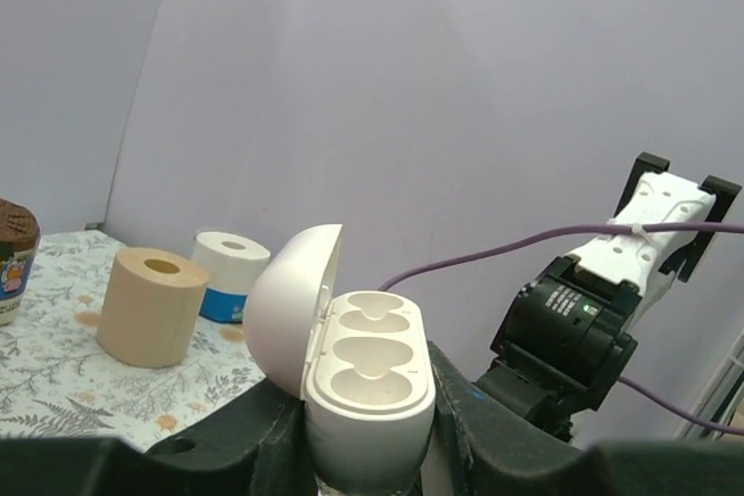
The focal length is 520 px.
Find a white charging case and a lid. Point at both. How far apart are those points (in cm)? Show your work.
White charging case: pixel (349, 354), depth ≈ 10.9 cm
Lid: pixel (289, 296), depth ≈ 9.8 cm
Difference in the image plane ≈ 1.6 cm
Depth difference = 10.9 - 9.8 = 1.1 cm
Distance = sqrt(difference in the image plane^2 + depth difference^2) = sqrt(1.6^2 + 1.1^2) = 1.9 cm
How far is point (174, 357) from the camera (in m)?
0.613
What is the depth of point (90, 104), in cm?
82.7
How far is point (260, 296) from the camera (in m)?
0.100
